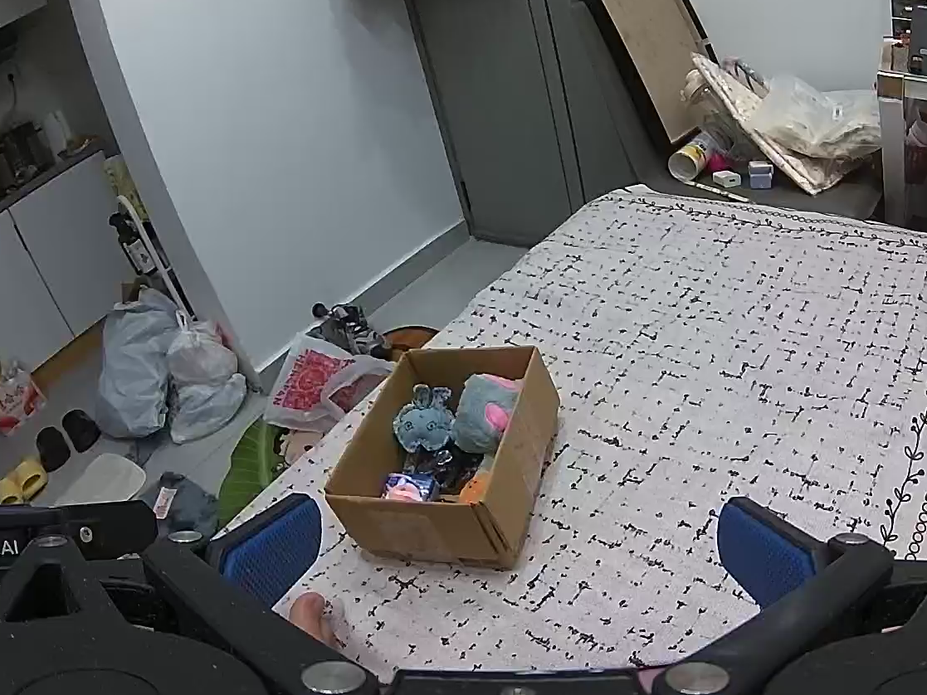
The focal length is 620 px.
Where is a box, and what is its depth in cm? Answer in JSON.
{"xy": [478, 535], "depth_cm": 48.2}
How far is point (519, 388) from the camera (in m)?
0.56
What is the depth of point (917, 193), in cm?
95.5
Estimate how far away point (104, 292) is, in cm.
222.1
